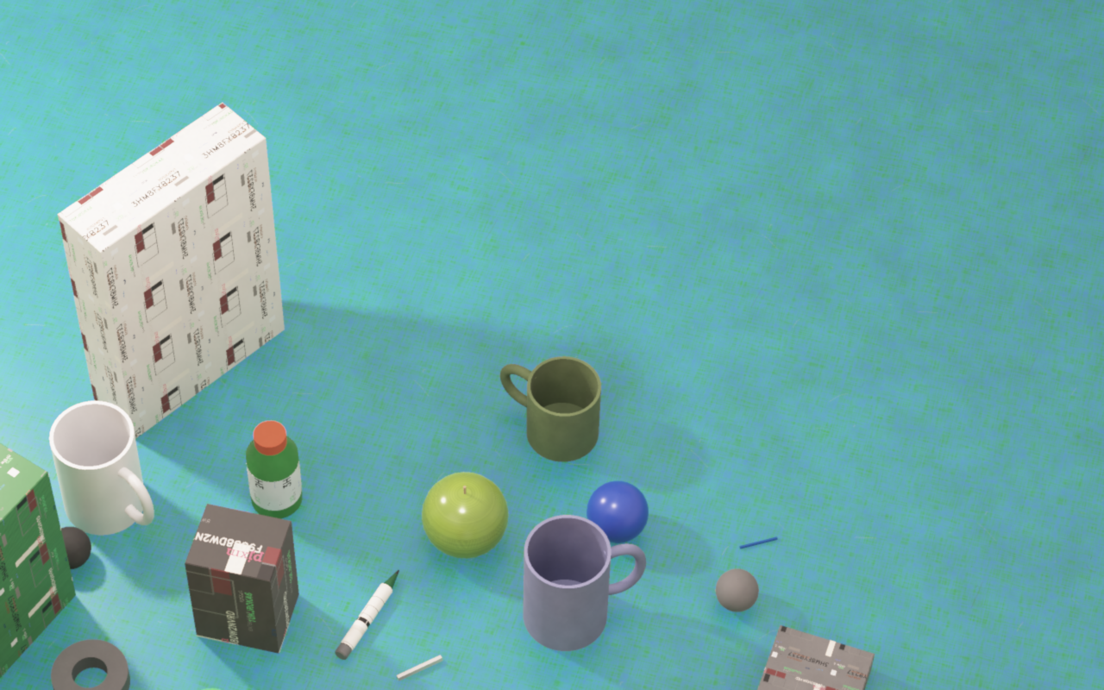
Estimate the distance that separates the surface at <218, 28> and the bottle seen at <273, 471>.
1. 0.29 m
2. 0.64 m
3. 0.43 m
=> 2.
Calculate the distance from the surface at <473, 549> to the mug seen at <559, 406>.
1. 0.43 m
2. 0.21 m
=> 2.
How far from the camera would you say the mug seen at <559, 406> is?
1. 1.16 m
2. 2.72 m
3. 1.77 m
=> 2.
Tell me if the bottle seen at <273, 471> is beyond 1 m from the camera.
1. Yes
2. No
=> 1.
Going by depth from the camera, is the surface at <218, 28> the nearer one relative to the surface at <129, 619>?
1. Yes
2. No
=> 2.
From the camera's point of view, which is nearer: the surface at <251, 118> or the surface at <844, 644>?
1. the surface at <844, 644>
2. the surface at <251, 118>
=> 1.
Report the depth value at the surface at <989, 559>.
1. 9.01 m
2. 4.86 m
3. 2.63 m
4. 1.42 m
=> 3.
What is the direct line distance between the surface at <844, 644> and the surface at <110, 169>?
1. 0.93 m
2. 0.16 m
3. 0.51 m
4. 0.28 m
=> 1.
